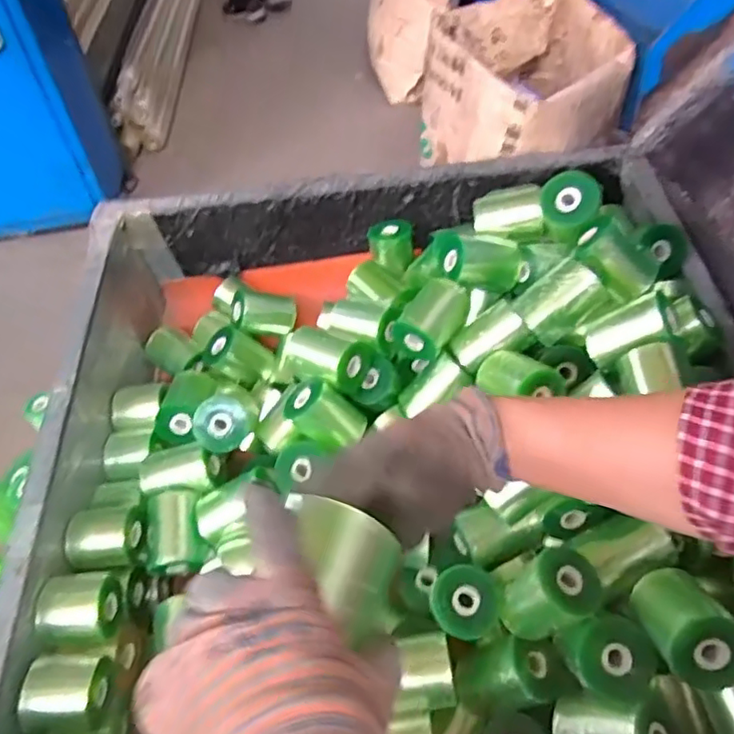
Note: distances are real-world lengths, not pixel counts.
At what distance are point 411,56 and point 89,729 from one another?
1687 mm

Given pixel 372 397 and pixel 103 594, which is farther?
pixel 372 397

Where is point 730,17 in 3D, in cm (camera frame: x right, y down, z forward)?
(39.1, -37.6, 64.9)

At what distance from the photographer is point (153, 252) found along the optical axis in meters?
0.950

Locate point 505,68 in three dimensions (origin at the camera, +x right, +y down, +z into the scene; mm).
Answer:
(246, -529, 1069)

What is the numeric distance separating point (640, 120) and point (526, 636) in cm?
59.1

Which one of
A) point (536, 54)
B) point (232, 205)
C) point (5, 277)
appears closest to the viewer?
point (232, 205)

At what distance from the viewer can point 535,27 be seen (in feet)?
3.412

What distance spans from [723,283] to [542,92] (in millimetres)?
611

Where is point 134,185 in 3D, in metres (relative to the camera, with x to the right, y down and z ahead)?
(-0.617, -0.481, 1.603)

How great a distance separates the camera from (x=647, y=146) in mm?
700

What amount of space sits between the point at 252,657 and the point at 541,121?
0.806m

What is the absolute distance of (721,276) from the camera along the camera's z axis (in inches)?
28.94

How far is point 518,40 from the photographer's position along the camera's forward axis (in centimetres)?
104.0

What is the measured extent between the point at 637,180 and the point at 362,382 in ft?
1.533

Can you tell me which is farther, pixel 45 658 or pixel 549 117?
pixel 549 117

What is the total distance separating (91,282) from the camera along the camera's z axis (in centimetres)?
85.5

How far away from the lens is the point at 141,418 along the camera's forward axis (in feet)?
2.637

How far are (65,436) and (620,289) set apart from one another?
0.675 metres

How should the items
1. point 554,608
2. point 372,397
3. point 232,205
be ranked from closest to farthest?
point 554,608, point 372,397, point 232,205

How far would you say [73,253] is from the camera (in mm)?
1423

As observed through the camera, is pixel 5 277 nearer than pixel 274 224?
No

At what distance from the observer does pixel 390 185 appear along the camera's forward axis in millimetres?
882
